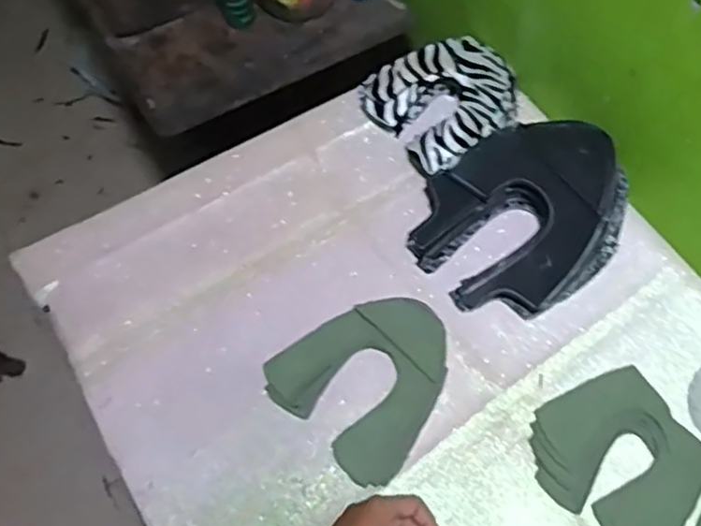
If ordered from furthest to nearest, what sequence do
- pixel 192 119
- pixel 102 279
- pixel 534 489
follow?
1. pixel 192 119
2. pixel 102 279
3. pixel 534 489

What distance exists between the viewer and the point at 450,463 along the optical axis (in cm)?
66.3

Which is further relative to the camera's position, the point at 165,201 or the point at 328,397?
the point at 165,201

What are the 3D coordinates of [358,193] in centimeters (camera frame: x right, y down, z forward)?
(1.3, -8.6, 80.4)

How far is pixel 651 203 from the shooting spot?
73.8 centimetres

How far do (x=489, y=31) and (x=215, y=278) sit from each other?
18.55 inches

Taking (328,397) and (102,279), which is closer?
(328,397)

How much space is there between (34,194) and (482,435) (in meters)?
1.515

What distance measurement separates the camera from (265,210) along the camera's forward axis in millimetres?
808

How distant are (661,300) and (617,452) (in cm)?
17.9

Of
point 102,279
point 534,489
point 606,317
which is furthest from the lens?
point 102,279

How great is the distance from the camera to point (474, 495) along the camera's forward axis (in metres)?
0.648

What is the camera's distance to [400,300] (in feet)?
2.381

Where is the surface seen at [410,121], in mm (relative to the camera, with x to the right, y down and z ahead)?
(79, -185, 844)

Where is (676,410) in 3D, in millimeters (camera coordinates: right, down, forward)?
(335, 151, 657)

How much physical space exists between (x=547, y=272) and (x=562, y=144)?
14.9cm

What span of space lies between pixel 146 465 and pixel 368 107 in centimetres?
45.4

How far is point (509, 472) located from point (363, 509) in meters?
0.160

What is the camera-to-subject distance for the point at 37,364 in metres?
1.614

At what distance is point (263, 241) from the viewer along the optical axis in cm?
79.5

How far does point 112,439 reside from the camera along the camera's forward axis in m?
0.698

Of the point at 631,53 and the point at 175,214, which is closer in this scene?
the point at 631,53

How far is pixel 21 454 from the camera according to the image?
1.526 m
